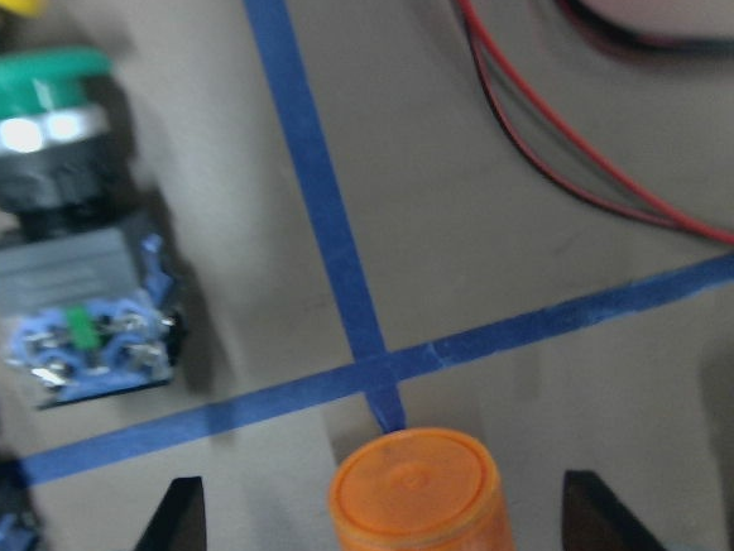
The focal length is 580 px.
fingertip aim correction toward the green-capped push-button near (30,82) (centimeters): left: 8; up: 10
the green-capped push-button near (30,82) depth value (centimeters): 13
